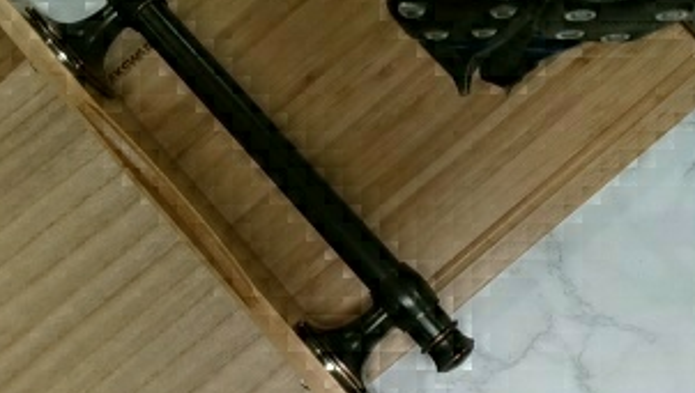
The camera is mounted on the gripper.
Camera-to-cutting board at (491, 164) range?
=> 434 millimeters
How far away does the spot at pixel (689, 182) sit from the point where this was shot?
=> 432 millimeters
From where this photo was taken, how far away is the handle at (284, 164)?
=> 385 millimeters
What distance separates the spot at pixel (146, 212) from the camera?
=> 447 millimeters
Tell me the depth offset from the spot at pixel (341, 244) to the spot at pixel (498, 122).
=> 61 millimeters
